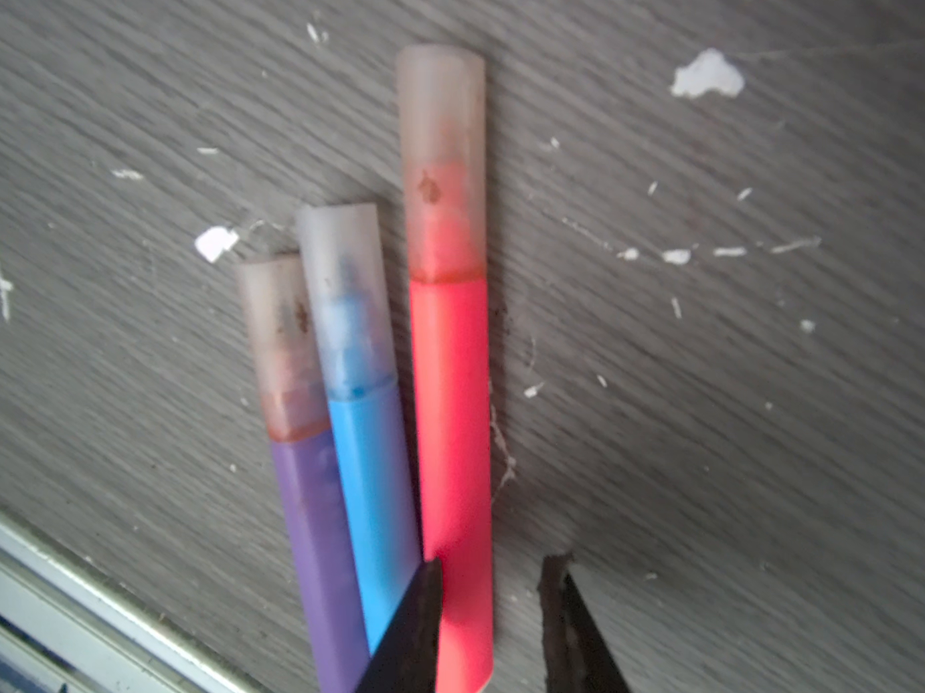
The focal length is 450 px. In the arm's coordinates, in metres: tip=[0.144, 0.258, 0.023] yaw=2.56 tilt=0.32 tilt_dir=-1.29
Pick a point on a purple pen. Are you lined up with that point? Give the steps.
Purple pen: at (271, 281)
Going straight down, the gripper lands at: (497, 562)
Error right in the image ≈ -0.044 m
Error up in the image ≈ 0.058 m
Image right, in the arm's axes = (cos(yaw), sin(yaw)) = (cos(2.56), sin(2.56)) = (-0.836, 0.549)
Image up, in the arm's axes = (-sin(yaw), cos(yaw)) = (-0.549, -0.836)
Move = error right · image right + error up · image up = -0.044 · (-0.836, 0.549) + 0.058 · (-0.549, -0.836) = (0.005, -0.073) m
New position = tip + move = (0.144, 0.258) + (0.005, -0.073) = (0.149, 0.185) m
Distance to move = √(0.005² + (-0.073)²) = 0.073 m
Lined up (within 0.02 m)? 0.073 ≥ 0.02, so no
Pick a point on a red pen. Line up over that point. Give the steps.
Red pen: at (440, 72)
Going straight down, the gripper lands at: (497, 562)
Error right in the image ≈ -0.008 m
Error up in the image ≈ 0.092 m
Image right, in the arm's axes = (cos(yaw), sin(yaw)) = (cos(2.56), sin(2.56)) = (-0.836, 0.549)
Image up, in the arm's axes = (-sin(yaw), cos(yaw)) = (-0.549, -0.836)
Move = error right · image right + error up · image up = -0.008 · (-0.836, 0.549) + 0.092 · (-0.549, -0.836) = (-0.044, -0.081) m
New position = tip + move = (0.144, 0.258) + (-0.044, -0.081) = (0.100, 0.177) m
Distance to move = √((-0.044)² + (-0.081)²) = 0.092 m
Lined up before moving (within 0.02 m)? 0.092 ≥ 0.02, so no
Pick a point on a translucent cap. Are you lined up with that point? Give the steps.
Translucent cap: at (338, 231)
Going straight down, the gripper lands at: (497, 562)
Error right in the image ≈ -0.029 m
Error up in the image ≈ 0.067 m
Image right, in the arm's axes = (cos(yaw), sin(yaw)) = (cos(2.56), sin(2.56)) = (-0.836, 0.549)
Image up, in the arm's axes = (-sin(yaw), cos(yaw)) = (-0.549, -0.836)
Move = error right · image right + error up · image up = -0.029 · (-0.836, 0.549) + 0.067 · (-0.549, -0.836) = (-0.013, -0.072) m
New position = tip + move = (0.144, 0.258) + (-0.013, -0.072) = (0.131, 0.186) m
Distance to move = √((-0.013)² + (-0.072)²) = 0.073 m
Lined up (within 0.02 m)? 0.073 ≥ 0.02, so no
